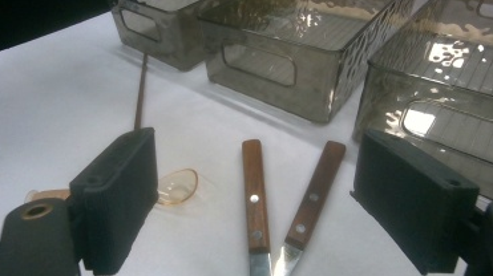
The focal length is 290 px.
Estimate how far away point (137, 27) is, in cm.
37.8
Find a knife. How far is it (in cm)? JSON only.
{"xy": [299, 234], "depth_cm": 18.3}
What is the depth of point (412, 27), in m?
0.264
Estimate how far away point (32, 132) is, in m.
0.297
